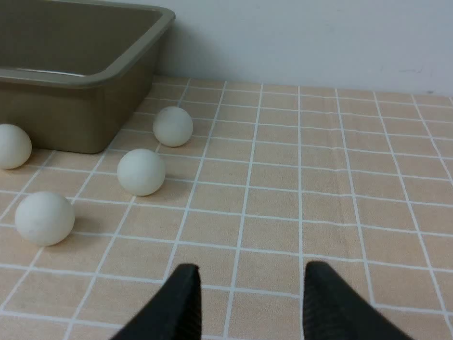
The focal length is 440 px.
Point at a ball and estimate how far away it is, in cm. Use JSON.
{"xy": [46, 212], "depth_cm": 31.0}
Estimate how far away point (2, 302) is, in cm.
29.0
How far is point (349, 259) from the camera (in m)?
0.34
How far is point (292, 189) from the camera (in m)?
0.40
